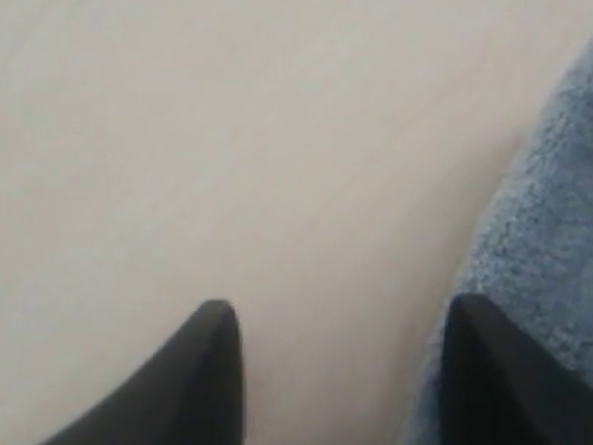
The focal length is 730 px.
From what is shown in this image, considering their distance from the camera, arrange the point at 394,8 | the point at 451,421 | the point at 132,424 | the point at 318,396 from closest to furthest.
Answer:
the point at 132,424
the point at 451,421
the point at 318,396
the point at 394,8

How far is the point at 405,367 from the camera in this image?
143 millimetres

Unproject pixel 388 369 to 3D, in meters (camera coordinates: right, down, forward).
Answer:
(0.018, 0.028, 0.143)

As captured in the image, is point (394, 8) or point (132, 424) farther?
point (394, 8)

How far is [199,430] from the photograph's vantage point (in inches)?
3.56

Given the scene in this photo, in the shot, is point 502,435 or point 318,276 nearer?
point 502,435

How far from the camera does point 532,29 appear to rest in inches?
6.34

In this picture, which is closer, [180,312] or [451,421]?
[451,421]

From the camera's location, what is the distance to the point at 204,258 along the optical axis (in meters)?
0.15

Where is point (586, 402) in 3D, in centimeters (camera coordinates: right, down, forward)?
(3.3, 2.0, 8.3)

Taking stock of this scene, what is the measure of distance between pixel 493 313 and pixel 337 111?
0.220ft

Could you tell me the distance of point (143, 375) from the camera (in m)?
0.09

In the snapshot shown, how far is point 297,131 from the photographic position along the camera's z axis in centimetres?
15.9

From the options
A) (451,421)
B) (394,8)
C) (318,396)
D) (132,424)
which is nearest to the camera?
(132,424)

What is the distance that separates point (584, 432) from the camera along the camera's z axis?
7.5cm

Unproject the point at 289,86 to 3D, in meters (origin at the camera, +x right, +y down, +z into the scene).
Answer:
(-0.001, -0.030, 0.163)

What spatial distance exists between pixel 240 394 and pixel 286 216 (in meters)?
0.04

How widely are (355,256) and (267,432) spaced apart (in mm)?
38

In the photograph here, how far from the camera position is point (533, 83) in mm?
158

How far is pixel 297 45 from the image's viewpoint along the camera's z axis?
165mm

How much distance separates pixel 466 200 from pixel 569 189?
23 mm
